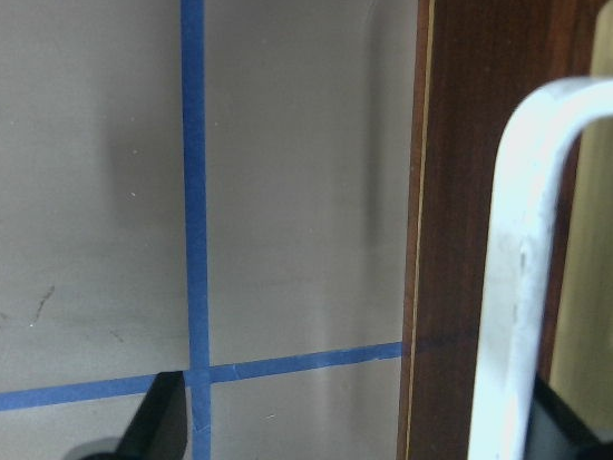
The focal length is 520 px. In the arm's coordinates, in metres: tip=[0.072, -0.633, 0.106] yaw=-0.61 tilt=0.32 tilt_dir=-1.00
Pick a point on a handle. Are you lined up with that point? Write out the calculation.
Handle: pixel (518, 261)
Going straight down, the gripper lands at: (260, 260)
Gap right in the picture ≈ 0.038 m
Gap up in the picture ≈ 0.045 m
Picture right, in the arm's axes = (cos(yaw), sin(yaw)) = (cos(-0.61), sin(-0.61)) = (0.820, -0.573)
Picture up, in the arm's axes = (-sin(yaw), cos(yaw)) = (0.573, 0.820)
Move = gap right × picture right + gap up × picture up = 0.038 × (0.820, -0.573) + 0.045 × (0.573, 0.820) = (0.057, 0.015) m
New position = tip + move = (0.072, -0.633) + (0.057, 0.015) = (0.129, -0.618) m
Distance to move = √(0.057² + 0.015²) = 0.059 m
Lined up (within 0.02 m)? 0.059 ≥ 0.02, so no
